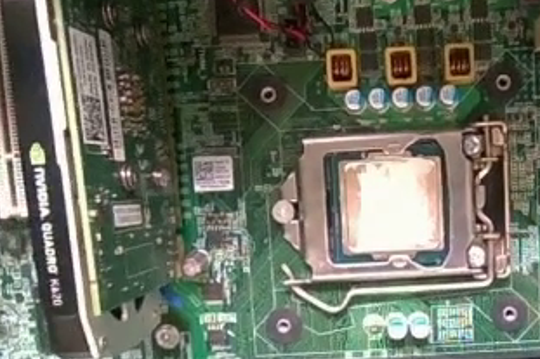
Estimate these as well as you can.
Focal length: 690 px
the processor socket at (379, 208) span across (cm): 5.1
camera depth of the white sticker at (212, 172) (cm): 22.3
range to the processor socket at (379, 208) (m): 0.219
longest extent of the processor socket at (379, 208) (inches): 2.9
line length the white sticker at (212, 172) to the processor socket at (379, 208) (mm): 56
